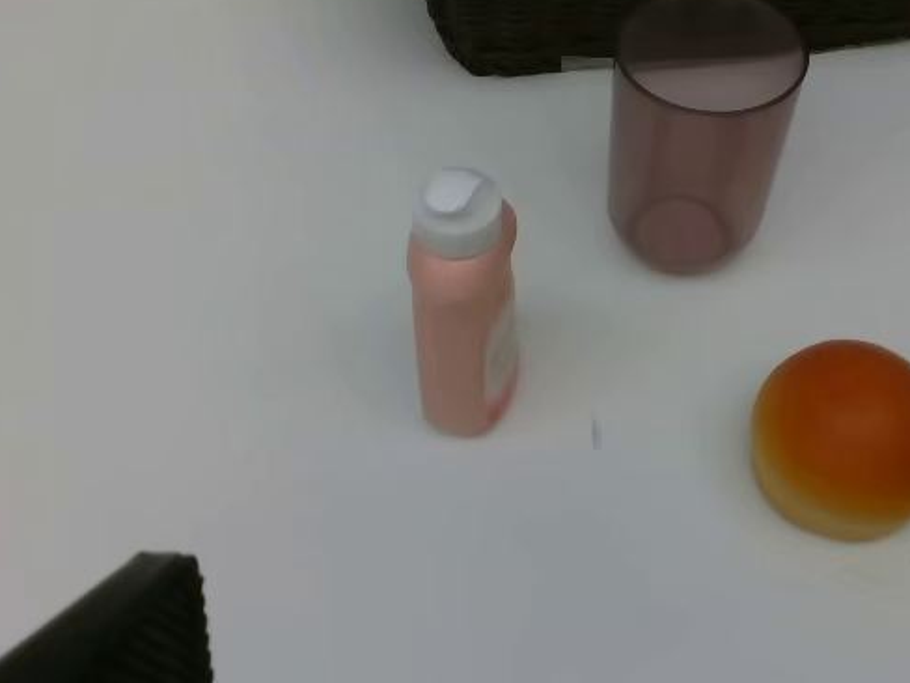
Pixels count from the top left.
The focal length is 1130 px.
Hey, how wide's the pink bottle at x=465, y=308?
A) 35 millimetres
B) 50 millimetres
A
